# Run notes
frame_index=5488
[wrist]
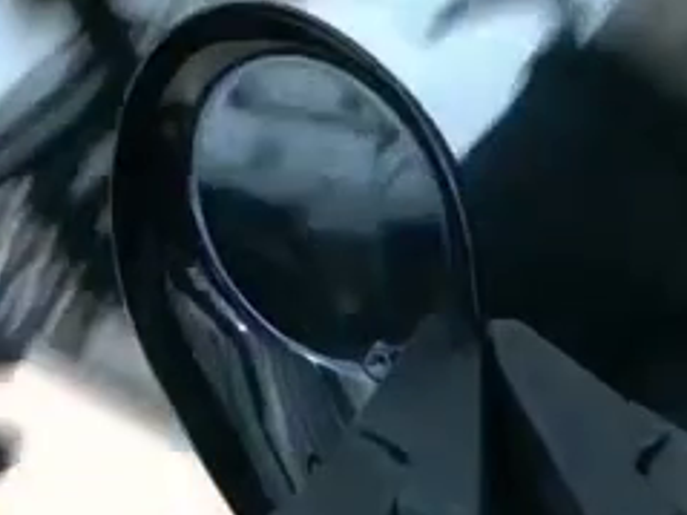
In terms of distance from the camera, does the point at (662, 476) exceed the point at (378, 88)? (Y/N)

N.

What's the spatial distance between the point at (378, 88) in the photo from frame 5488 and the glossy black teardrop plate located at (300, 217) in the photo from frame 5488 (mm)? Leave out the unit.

22

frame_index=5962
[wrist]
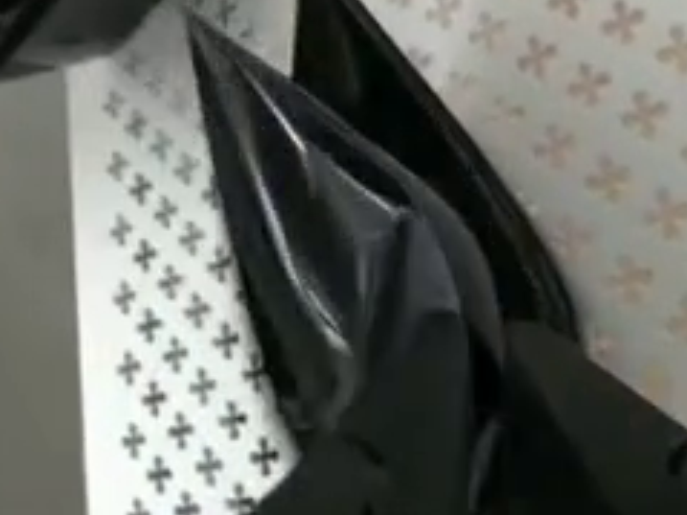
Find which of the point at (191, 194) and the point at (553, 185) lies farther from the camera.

point at (191, 194)

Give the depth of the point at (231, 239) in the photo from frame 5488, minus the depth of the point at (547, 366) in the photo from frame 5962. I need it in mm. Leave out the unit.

42

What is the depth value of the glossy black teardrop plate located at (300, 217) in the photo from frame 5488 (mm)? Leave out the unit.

124

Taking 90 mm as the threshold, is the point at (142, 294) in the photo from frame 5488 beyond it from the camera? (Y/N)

Y.

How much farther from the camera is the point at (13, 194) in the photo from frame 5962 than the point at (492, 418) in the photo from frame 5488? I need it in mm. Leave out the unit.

1999

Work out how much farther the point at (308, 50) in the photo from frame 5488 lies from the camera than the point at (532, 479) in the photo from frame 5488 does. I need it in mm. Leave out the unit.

35

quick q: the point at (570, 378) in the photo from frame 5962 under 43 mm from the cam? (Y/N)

N.

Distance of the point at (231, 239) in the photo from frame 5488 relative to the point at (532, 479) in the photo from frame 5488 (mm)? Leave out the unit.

64

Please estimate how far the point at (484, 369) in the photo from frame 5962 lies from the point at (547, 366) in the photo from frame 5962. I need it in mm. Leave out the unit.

11

